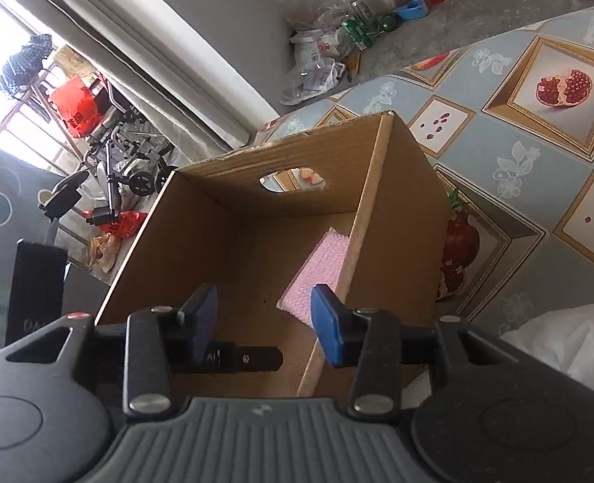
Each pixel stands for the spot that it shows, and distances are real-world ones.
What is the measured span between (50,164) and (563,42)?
2.656 metres

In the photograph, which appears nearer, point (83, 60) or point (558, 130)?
point (558, 130)

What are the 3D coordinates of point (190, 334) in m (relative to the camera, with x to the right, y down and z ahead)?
(-0.027, 0.024, 0.094)

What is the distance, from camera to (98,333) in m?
0.082

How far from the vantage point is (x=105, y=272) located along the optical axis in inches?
78.86

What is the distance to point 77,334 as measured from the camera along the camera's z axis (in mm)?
73

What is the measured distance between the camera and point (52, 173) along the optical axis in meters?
2.040

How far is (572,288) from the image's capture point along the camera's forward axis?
22.8cm

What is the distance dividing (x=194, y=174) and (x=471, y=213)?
30.4cm

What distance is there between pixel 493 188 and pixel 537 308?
12.2 cm

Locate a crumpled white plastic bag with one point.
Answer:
[587,352]

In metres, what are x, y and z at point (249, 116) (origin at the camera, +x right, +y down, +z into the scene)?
(-0.207, -0.558, 1.631)

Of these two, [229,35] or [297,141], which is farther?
[229,35]

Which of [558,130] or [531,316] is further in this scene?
[558,130]

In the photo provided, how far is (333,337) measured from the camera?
0.102m

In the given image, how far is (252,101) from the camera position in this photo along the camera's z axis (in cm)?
155.1

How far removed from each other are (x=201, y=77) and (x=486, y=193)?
144.7 cm

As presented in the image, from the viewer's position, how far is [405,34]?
136.5 cm
